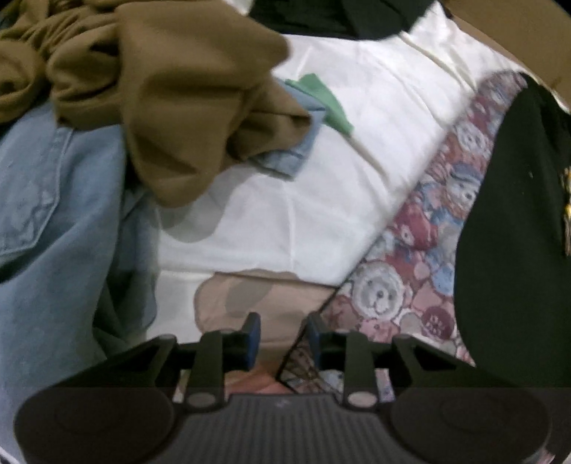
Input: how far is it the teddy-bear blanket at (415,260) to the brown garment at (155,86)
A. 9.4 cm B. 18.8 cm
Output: B.
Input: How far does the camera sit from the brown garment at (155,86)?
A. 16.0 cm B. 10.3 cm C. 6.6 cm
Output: B.
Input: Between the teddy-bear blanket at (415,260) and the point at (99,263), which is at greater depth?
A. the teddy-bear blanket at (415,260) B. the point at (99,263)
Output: A.
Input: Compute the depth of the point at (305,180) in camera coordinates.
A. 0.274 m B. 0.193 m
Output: B.
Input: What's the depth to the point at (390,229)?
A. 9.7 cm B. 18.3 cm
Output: B.
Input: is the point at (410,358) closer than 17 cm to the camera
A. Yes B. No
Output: A.
